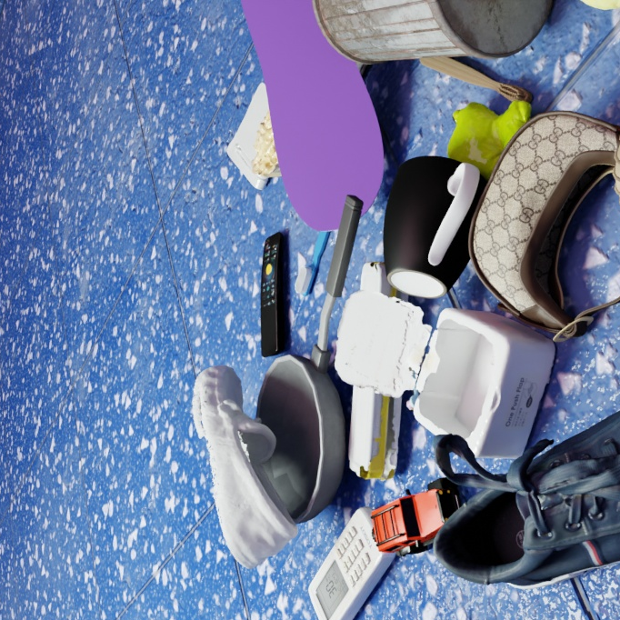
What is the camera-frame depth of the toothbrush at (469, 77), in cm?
75.6
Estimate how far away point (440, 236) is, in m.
0.647
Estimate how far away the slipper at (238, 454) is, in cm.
88.3
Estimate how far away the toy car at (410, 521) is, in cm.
73.5
